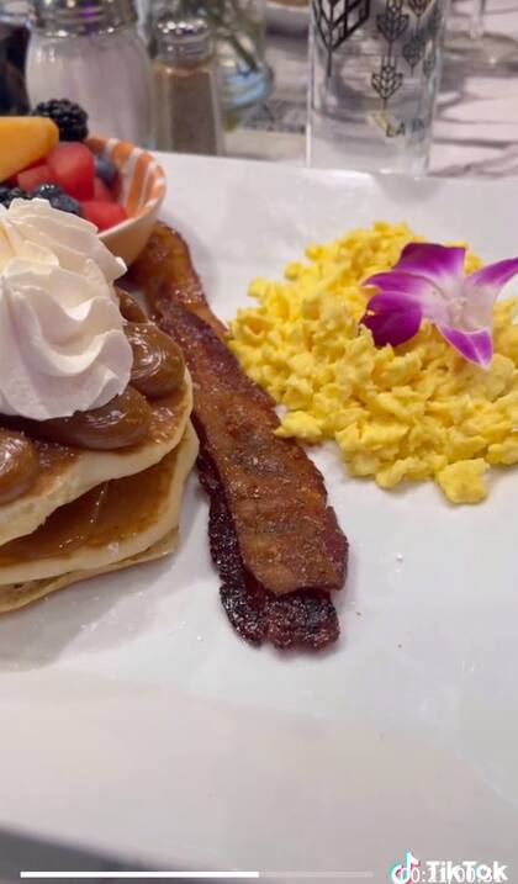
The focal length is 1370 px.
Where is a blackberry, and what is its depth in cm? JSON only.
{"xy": [64, 118], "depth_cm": 64.3}
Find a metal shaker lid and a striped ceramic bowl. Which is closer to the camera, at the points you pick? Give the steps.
Metal shaker lid: pixel (184, 38), depth ≈ 72.8 cm
Striped ceramic bowl: pixel (132, 195), depth ≈ 65.2 cm
Comparison: 65.2 < 72.8
Closer: striped ceramic bowl
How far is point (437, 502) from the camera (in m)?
0.527
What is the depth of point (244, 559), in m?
0.499
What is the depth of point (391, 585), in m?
0.501
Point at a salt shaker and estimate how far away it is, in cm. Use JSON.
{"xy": [185, 86], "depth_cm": 74.2}
